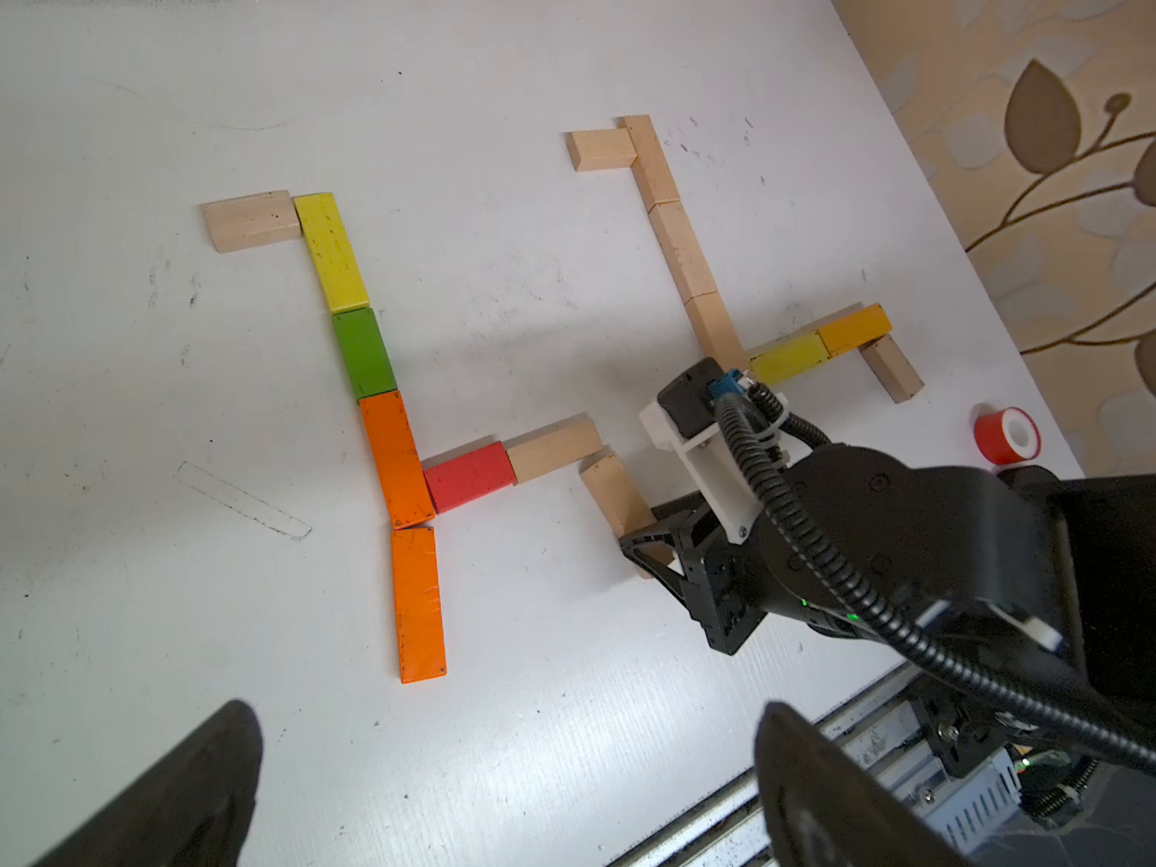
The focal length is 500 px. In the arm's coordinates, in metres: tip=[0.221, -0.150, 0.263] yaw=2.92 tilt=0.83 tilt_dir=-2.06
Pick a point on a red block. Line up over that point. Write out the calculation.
Red block: at (468, 475)
Going straight down, the gripper lands at: (404, 656)
Error right in the picture ≈ 0.037 m
Error up in the picture ≈ 0.110 m
Picture right, in the arm's axes = (cos(yaw), sin(yaw)) = (cos(2.92), sin(2.92)) = (-0.976, 0.220)
Picture up, in the arm's axes = (-sin(yaw), cos(yaw)) = (-0.220, -0.976)
Move = error right × picture right + error up × picture up = 0.037 × (-0.976, 0.220) + 0.110 × (-0.220, -0.976) = (-0.060, -0.099) m
Goal = tip + move = (0.221, -0.150) + (-0.060, -0.099) = (0.161, -0.249) m
Length of the move = √((-0.060)² + (-0.099)²) = 0.116 m
Lined up to begin with (within 0.02 m)? 0.116 ≥ 0.02, so no
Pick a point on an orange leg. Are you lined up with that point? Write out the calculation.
Orange leg: at (419, 606)
Going straight down, the gripper lands at: (404, 656)
Error right in the picture ≈ 0.007 m
Error up in the picture ≈ 0.028 m
Picture right, in the arm's axes = (cos(yaw), sin(yaw)) = (cos(2.92), sin(2.92)) = (-0.976, 0.220)
Picture up, in the arm's axes = (-sin(yaw), cos(yaw)) = (-0.220, -0.976)
Move = error right × picture right + error up × picture up = 0.007 × (-0.976, 0.220) + 0.028 × (-0.220, -0.976) = (-0.013, -0.026) m
Goal = tip + move = (0.221, -0.150) + (-0.013, -0.026) = (0.208, -0.176) m
Length of the move = √((-0.013)² + (-0.026)²) = 0.029 m
Lined up (within 0.02 m)? 0.029 ≥ 0.02, so no
